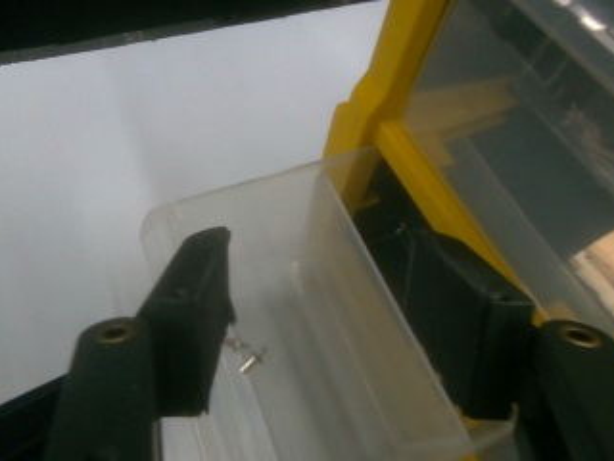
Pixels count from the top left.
Input: I need the depth offset of the spot at pixel column 325, row 29 relative to the small screw at column 252, row 358, please. Use inches.
Output: 6.6
Input: Work out how far the spot at pixel column 553, row 158 is from the camera's viewpoint. Use inches.
Output: 5.4
Input: Determine whether the spot at pixel column 273, row 363 is positioned farther from the camera than the spot at pixel column 465, row 47.
Output: Yes.
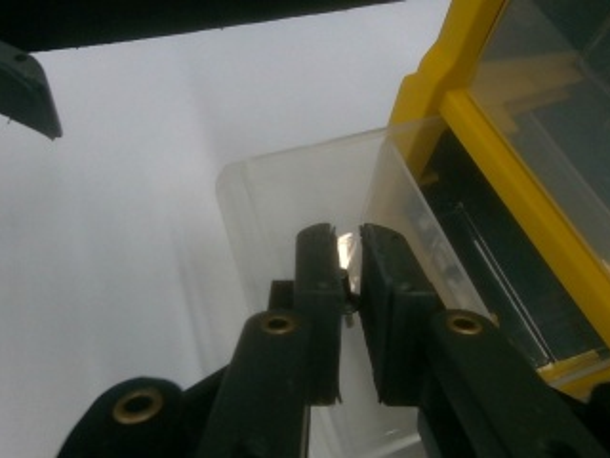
Input: I need the depth offset of the spot at pixel column 363, row 123 relative to the spot at pixel column 182, row 273, please. Use inches.
Output: 3.1
Input: Work out how far the spot at pixel column 227, row 323 is from the camera's viewpoint. Use inches.
Output: 9.5
Input: Determine whether the spot at pixel column 330, row 178 is positioned farther from the camera than the spot at pixel column 231, row 121.
Output: No.
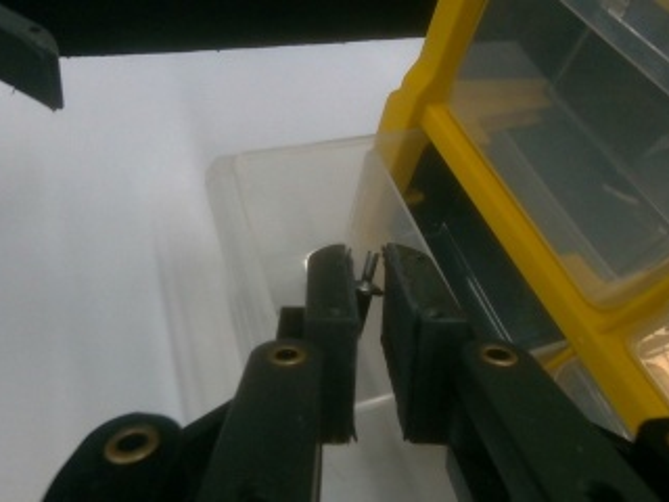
Input: I need the depth offset of the spot at pixel column 93, row 40 relative to the spot at pixel column 285, row 383, please. Use inches.
Output: 13.2
Input: Work out how far the spot at pixel column 26, row 51 is from the camera's viewpoint. Use inches.
Output: 5.7
Input: Determine whether the spot at pixel column 471, row 191 is positioned farther from the camera than the spot at pixel column 619, row 78.
Output: Yes.
